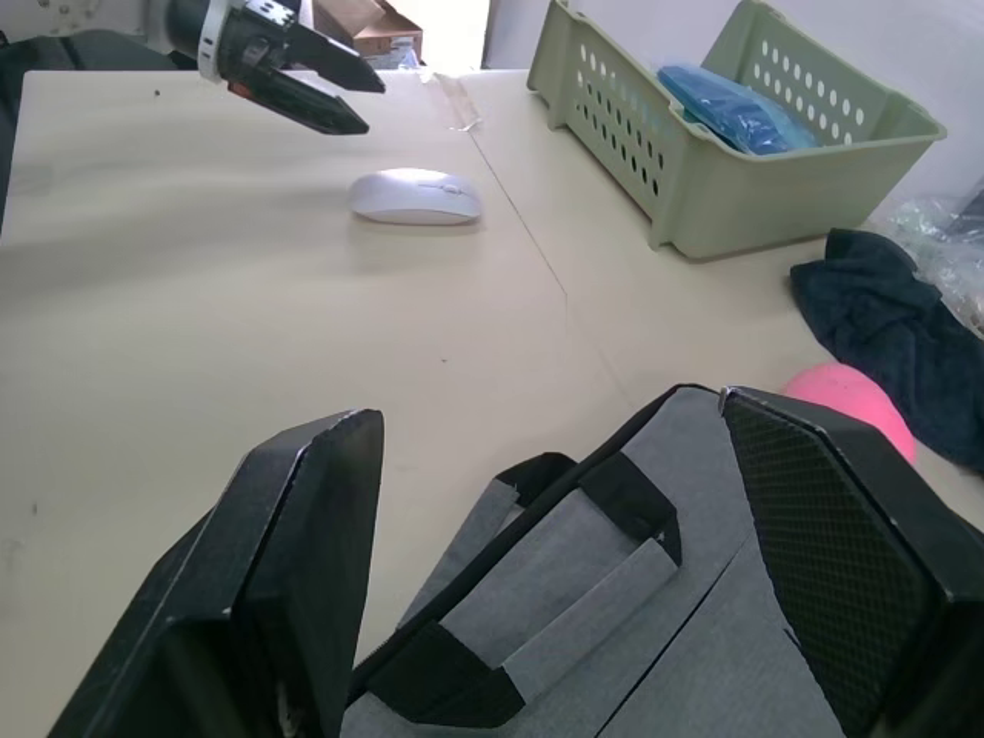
Input: Give me the depth of the mouse.
A. 87.1 cm
B. 49.4 cm
C. 153.6 cm
Output: B. 49.4 cm
Input: Give me the depth of the grey fabric at (575, 545).
A. 16.7 cm
B. 9.7 cm
C. 28.7 cm
D. 49.4 cm
Output: C. 28.7 cm
Input: The mouse: how long?
A. 4.7 cm
B. 3.2 cm
C. 7.1 cm
D. 10.6 cm
Output: D. 10.6 cm
Input: Could you tell me whether the grey fabric at (575, 545) would fit into a gap 5.7 cm wide?
A. Yes
B. No
Output: A. Yes
